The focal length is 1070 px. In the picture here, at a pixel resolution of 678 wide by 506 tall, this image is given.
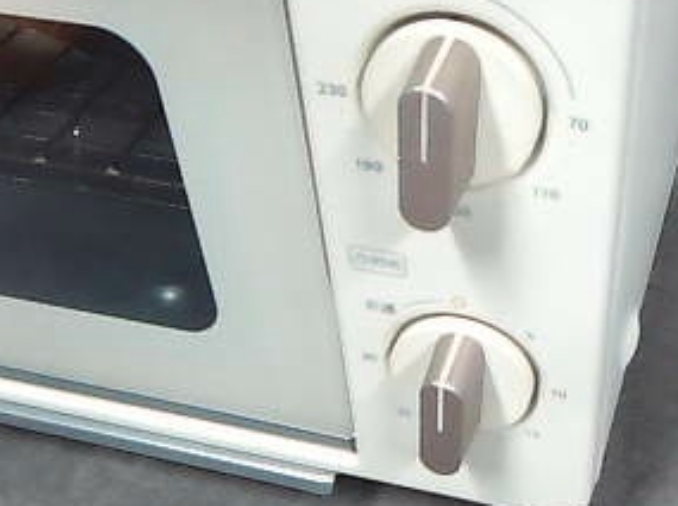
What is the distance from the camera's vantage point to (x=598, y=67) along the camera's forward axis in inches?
7.29

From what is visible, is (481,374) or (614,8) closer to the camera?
(614,8)

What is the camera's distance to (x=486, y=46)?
0.189 meters

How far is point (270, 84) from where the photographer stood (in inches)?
8.54

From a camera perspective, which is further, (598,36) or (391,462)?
(391,462)

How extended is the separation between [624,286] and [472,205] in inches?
1.82

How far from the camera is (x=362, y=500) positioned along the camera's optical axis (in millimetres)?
320

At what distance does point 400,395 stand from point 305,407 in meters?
0.034

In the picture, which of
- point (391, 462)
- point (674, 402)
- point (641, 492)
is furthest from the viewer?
point (674, 402)

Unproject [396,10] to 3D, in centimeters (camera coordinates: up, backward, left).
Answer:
(4.3, -19.3, -1.0)

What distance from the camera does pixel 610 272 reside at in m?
0.216

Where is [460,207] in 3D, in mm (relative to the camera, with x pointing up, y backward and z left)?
(9, -217, -25)

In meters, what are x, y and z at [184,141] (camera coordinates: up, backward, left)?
(0.024, -0.237, 0.033)

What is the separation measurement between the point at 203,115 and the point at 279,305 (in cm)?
5.4

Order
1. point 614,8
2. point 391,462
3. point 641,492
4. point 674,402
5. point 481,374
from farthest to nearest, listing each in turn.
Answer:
1. point 674,402
2. point 641,492
3. point 391,462
4. point 481,374
5. point 614,8

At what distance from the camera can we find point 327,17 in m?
0.200

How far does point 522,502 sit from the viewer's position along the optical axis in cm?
27.5

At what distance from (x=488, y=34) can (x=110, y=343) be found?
156mm

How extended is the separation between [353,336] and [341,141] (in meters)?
0.057

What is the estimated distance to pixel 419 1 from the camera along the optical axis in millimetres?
190

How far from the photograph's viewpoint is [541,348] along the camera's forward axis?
9.25 inches

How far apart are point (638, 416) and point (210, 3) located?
0.197m

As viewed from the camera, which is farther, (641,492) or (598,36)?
(641,492)
